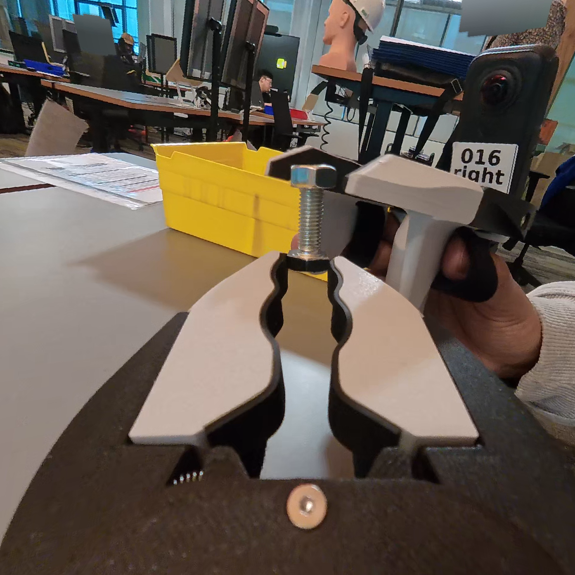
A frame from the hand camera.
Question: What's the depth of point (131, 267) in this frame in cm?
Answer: 35.4 cm

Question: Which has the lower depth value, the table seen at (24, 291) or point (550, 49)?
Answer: point (550, 49)

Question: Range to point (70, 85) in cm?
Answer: 219.7 cm

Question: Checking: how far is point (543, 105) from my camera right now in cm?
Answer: 16.9 cm

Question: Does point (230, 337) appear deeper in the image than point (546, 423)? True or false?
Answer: false

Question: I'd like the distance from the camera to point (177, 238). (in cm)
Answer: 43.6 cm

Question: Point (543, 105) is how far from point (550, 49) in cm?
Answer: 2.6 cm

